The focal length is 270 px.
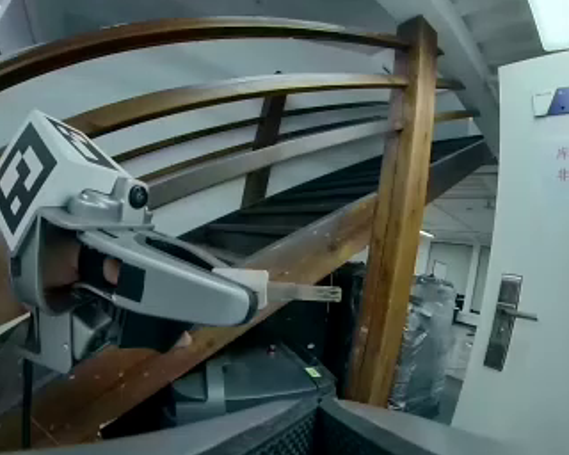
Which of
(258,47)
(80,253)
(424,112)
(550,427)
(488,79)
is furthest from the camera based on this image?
(258,47)

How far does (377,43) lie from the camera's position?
1088 mm

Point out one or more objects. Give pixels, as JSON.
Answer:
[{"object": "key", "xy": [306, 294]}]

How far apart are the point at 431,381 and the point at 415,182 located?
1.373 meters

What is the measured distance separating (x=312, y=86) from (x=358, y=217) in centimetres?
54.7

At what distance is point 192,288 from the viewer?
0.133 meters

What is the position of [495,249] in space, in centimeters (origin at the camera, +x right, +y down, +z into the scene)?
(78.5, 6.1, 82.2)

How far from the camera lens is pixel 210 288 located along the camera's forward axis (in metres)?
0.134

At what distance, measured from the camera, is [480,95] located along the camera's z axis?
5.152 feet

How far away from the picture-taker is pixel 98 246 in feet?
0.434

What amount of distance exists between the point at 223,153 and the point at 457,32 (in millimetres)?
1868

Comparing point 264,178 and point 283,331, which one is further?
point 264,178

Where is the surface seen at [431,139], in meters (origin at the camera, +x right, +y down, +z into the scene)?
(0.669, -0.434, 1.137)

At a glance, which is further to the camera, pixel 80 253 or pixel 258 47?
pixel 258 47

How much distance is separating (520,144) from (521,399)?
0.958 metres

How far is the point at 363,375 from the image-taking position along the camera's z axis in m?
1.042

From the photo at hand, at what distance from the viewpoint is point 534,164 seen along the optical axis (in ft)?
2.425

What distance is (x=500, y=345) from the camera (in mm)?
707
